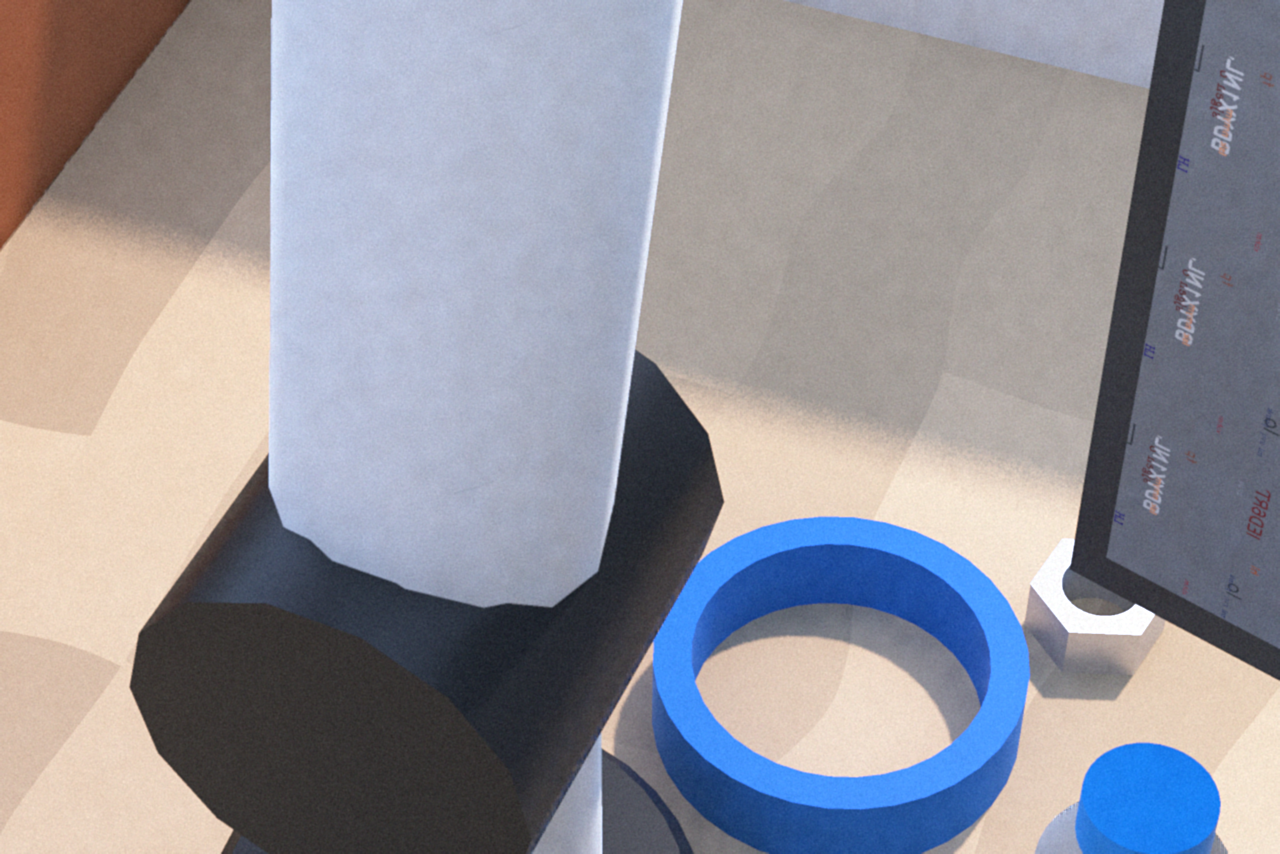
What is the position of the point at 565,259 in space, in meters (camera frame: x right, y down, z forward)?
(-0.013, -0.028, 0.523)

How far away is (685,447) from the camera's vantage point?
0.64m

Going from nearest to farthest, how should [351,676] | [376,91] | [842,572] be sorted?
[376,91] < [351,676] < [842,572]

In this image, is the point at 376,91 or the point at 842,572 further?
the point at 842,572

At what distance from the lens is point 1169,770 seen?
672 millimetres

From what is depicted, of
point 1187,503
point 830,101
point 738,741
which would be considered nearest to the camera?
point 1187,503

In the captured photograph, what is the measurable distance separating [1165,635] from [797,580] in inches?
3.89

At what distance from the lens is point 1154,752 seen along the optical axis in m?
0.68

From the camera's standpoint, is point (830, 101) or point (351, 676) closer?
point (351, 676)

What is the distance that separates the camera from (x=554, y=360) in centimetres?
54.2

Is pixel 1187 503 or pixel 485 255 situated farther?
pixel 1187 503

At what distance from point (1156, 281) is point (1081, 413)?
8.72 inches

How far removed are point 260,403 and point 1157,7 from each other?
0.30 metres

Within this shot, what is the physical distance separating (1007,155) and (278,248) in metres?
0.44

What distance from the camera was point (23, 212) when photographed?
0.93m

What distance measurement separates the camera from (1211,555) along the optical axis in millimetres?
697

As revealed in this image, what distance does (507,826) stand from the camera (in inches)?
23.44

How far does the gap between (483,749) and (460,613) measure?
0.085ft

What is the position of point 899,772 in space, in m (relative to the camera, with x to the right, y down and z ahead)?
(0.064, 0.085, 0.757)

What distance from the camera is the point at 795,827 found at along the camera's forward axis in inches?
29.81

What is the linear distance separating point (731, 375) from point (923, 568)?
0.11 meters

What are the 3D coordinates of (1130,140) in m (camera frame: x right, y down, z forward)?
(0.152, -0.089, 0.955)

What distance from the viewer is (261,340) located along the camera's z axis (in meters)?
0.89
